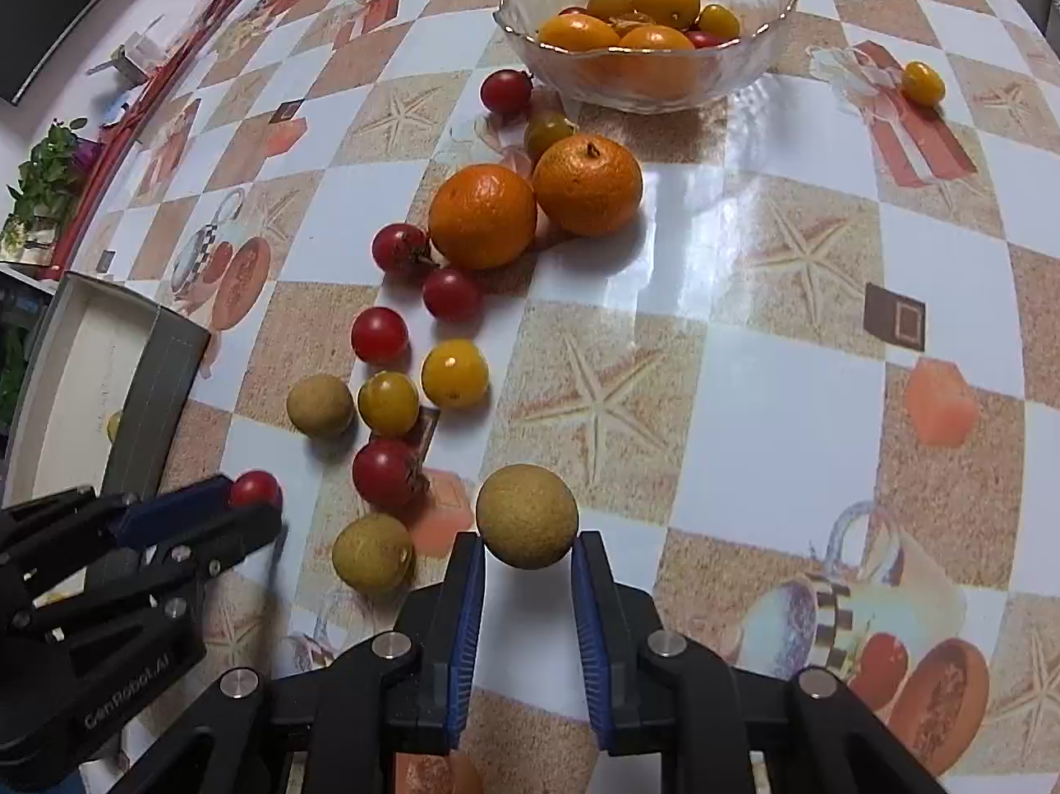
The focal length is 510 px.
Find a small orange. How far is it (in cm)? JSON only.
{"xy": [485, 208], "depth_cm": 15.2}
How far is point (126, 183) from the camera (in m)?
0.31
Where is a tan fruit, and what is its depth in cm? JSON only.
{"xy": [526, 512], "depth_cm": 11.4}
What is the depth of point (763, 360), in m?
0.14
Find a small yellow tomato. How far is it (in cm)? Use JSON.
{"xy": [453, 375], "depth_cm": 15.8}
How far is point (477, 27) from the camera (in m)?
0.22
